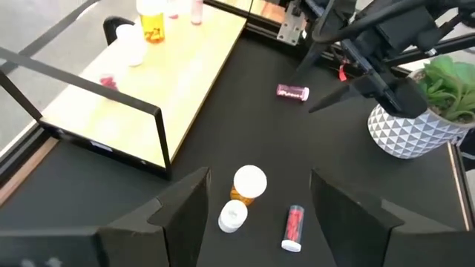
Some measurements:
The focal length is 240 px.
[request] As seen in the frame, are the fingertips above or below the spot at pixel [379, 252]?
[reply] In the frame, the fingertips are above the spot at pixel [379, 252].
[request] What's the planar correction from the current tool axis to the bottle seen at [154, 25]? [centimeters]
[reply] Move the gripper 16.6 centimeters to the left and 9.5 centimeters up.
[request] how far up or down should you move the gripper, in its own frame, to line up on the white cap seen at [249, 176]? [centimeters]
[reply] Go 11.1 centimeters down.
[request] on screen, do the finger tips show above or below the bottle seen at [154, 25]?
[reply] In the camera image, the finger tips are below the bottle seen at [154, 25].
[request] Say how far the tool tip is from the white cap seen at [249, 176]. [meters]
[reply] approx 0.225 meters
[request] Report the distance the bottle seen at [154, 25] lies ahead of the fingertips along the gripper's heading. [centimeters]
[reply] Close to 37.7 centimeters.
